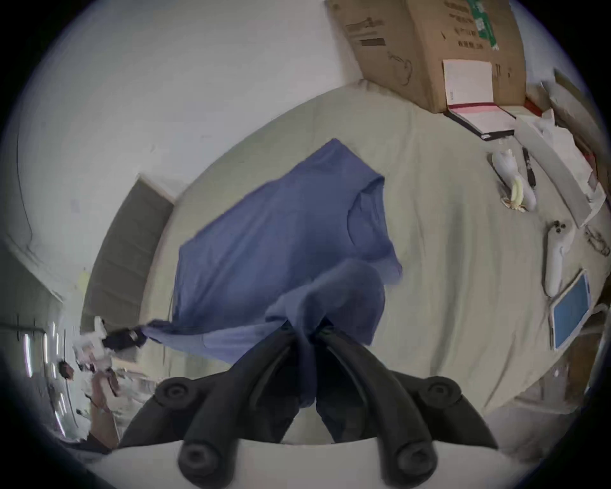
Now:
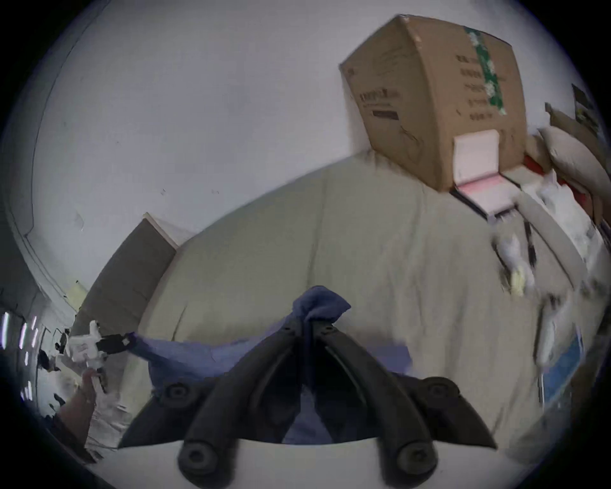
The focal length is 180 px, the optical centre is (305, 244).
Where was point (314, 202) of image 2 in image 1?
[303, 128]
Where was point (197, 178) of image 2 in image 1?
[185, 127]
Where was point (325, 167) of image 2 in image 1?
[315, 98]
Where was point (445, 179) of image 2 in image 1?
[437, 100]
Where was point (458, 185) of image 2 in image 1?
[451, 106]
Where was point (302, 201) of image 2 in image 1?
[292, 129]
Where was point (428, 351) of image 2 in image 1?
[423, 255]
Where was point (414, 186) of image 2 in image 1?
[406, 107]
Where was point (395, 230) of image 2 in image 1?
[385, 143]
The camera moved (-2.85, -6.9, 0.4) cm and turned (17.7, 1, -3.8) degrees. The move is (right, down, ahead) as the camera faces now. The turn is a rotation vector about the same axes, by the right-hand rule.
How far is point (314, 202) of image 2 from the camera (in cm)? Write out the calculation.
In image 1: (303, 128)
Lens distortion: too large to triangulate
Depth ≈ 66.8 cm
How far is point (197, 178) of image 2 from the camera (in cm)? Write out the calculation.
In image 1: (185, 127)
Lens distortion: too large to triangulate
Depth ≈ 92.3 cm
